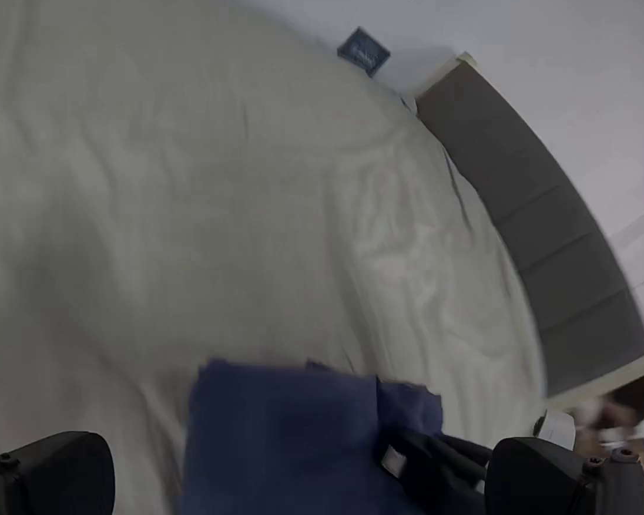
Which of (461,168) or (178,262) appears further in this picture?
(461,168)

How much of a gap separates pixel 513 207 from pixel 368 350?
2.439ft

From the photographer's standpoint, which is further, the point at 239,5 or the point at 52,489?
the point at 239,5

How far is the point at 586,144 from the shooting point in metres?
1.437

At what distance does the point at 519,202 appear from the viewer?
0.811 m

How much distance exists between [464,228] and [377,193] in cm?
36.0

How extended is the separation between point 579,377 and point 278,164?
78.3cm

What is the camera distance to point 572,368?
0.615 metres

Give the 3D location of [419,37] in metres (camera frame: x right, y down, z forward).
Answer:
(0.368, -0.813, 1.039)

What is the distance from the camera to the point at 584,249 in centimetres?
66.1

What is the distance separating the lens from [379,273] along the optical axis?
0.378 meters

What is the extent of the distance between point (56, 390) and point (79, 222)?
97 millimetres

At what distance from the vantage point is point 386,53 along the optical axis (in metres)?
1.084

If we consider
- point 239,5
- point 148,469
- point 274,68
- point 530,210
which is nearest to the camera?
point 148,469

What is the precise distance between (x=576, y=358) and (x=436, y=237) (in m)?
0.478

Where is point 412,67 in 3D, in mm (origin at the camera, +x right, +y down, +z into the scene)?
(360, -743, 1148)

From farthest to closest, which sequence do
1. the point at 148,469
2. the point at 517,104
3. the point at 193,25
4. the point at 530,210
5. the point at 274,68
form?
the point at 517,104, the point at 530,210, the point at 274,68, the point at 193,25, the point at 148,469

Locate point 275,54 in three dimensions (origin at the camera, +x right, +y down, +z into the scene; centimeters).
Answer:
(-7.9, -36.7, 52.9)

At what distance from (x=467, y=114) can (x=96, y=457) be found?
1.194 m

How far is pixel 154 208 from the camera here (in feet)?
0.681

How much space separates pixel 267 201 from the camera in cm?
29.9

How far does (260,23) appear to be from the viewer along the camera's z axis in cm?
59.5

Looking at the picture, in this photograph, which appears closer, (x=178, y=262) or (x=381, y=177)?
(x=178, y=262)
